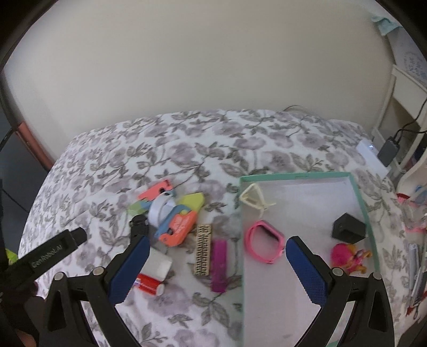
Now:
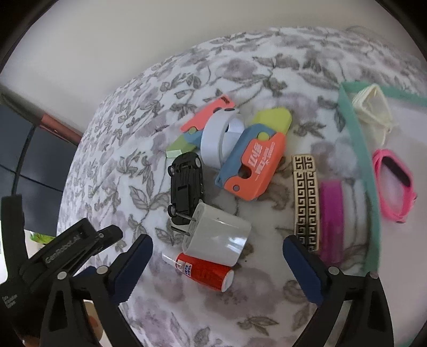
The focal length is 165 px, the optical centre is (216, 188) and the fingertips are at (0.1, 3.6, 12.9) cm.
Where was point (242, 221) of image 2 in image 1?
[167, 257]
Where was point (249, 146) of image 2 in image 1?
[174, 218]
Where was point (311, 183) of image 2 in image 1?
[206, 240]
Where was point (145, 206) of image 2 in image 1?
[111, 243]
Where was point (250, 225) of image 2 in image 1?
[172, 260]
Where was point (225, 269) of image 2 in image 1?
[158, 283]
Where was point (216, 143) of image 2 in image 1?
[157, 215]
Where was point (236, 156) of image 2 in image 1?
[167, 222]
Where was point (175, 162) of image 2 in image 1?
[133, 219]
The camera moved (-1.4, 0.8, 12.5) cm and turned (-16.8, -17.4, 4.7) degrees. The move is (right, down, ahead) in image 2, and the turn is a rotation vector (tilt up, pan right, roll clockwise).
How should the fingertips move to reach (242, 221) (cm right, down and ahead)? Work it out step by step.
Same point in image 1: (167, 257)
Lens distortion: too large to triangulate
Depth ≈ 12.6 cm
Right of the camera ≈ 2.0 cm
Down from the camera ≈ 2.7 cm
Offset = (right, down, depth) − fingertips = (2.0, 2.7, 12.6) − (0.1, 3.6, 12.9) = (1.9, -0.9, -0.3) cm
Would closing now pinch that exact spot? maybe
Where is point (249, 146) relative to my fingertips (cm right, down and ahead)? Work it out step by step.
Same point in image 1: (174, 218)
Lens distortion: too large to triangulate
Depth ≈ 13.6 cm
Right of the camera = (x − centre x) × depth ÷ focal length = (249 − 216) × 13.6 ÷ 165 = 2.7 cm
Down from the camera = (y − centre y) × depth ÷ focal length = (146 − 188) × 13.6 ÷ 165 = -3.5 cm
Offset = (right, down, depth) − fingertips = (2.7, -3.5, 13.6) − (0.1, 3.6, 12.9) = (2.6, -7.1, 0.7) cm
Would closing now pinch that exact spot? no
